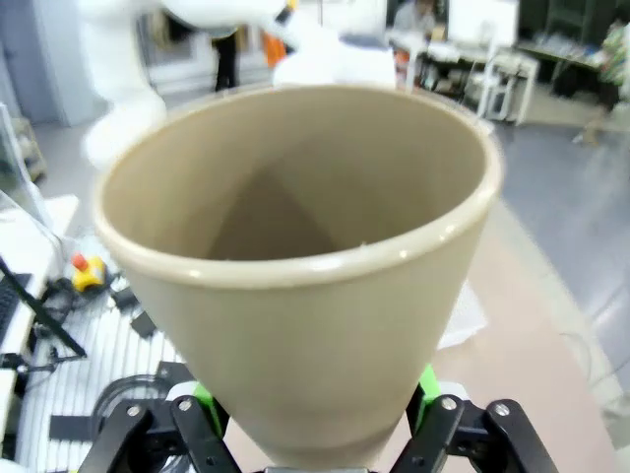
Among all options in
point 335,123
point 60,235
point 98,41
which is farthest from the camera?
point 60,235

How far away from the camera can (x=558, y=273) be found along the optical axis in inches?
67.76

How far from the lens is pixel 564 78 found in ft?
12.068

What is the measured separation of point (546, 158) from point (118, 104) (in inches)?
125.32

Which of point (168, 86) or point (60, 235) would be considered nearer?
point (60, 235)

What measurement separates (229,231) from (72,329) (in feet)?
2.760

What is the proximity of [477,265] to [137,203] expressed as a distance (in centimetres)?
67.6

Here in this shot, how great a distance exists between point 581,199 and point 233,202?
297.0 cm

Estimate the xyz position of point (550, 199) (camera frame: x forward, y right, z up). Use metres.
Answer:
(2.201, 1.705, 0.354)

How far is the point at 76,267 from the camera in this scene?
2.399 ft

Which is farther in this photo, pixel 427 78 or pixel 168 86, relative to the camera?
pixel 168 86

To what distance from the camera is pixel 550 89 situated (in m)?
4.017

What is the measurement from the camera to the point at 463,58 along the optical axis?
2486mm

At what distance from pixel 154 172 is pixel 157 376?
0.657 metres

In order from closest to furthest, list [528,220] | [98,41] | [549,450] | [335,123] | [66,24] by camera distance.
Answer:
[335,123] → [549,450] → [98,41] → [528,220] → [66,24]

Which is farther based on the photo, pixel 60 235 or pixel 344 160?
pixel 60 235

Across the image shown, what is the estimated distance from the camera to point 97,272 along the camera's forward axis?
774mm

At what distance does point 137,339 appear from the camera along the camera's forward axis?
705 millimetres

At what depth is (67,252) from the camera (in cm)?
87.0

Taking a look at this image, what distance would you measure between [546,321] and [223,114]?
66.1 cm

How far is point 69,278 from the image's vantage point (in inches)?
30.87

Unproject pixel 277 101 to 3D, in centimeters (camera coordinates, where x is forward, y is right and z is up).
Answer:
(10.2, -1.2, 4.5)

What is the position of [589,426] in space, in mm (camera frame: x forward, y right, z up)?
(404, 441, -287)
